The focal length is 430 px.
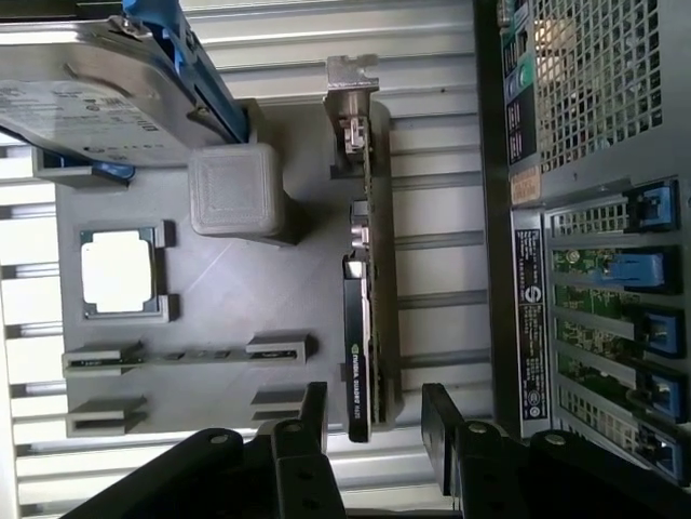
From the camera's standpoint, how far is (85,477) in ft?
0.926

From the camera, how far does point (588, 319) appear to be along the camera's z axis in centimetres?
21.3

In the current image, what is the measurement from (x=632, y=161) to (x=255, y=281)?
0.679 ft

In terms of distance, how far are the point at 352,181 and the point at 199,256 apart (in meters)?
0.109

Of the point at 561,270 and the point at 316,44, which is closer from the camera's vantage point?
the point at 561,270

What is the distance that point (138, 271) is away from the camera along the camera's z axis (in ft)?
0.847

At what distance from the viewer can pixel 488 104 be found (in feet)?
0.849

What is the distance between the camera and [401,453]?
284 mm

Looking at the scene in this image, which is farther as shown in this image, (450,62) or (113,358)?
(450,62)

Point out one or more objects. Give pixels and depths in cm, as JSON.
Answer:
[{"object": "grey plastic tray", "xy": [282, 281], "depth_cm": 27.3}, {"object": "thin green-and-black gpu", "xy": [362, 314], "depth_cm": 20.2}, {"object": "hard drive", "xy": [87, 88], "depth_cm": 15.7}, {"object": "ribbed silver worktop", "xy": [432, 216], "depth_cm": 28.1}]

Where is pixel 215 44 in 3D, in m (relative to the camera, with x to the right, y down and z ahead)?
(-0.086, -0.143, 0.277)

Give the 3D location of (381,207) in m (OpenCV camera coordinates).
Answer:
(0.023, -0.036, 0.274)

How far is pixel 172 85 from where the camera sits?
0.521 ft

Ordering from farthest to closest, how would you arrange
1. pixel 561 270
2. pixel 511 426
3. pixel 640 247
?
pixel 511 426 → pixel 561 270 → pixel 640 247

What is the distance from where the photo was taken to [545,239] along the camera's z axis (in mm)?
261

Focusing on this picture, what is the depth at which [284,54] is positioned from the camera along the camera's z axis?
0.278 metres

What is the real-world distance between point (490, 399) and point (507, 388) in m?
0.021

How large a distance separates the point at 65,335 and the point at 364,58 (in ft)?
0.825
